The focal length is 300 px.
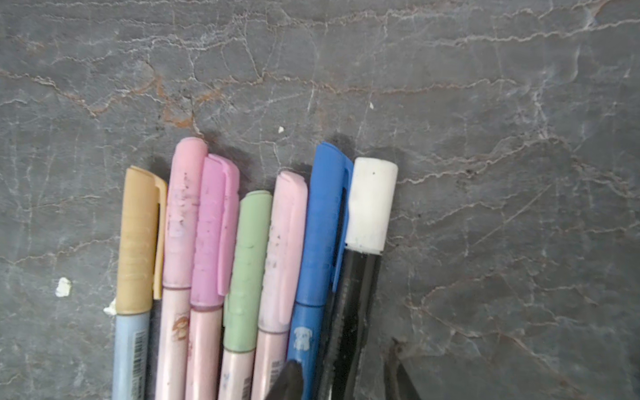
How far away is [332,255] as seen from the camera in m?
0.117

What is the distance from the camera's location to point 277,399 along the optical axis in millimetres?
76

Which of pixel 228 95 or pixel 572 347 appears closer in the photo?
pixel 572 347

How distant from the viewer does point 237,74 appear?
0.463 feet

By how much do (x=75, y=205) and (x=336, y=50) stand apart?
141 mm

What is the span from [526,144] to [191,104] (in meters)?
0.144

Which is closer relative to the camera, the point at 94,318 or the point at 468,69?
the point at 468,69

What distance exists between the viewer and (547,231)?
107mm

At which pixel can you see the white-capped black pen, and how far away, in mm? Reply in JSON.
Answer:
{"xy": [352, 295], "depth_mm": 107}

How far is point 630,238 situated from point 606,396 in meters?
0.052

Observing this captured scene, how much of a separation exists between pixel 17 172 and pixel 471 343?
225 mm

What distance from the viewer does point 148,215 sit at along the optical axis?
132 mm

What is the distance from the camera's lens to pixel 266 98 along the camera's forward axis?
13.7 cm

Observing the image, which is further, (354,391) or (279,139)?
(279,139)

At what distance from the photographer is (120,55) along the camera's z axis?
15.6cm

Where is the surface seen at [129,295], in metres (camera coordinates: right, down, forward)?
(-0.078, 0.037, 0.127)

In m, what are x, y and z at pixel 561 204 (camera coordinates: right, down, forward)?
(0.090, 0.002, 0.107)

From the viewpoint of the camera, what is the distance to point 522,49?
0.381 feet
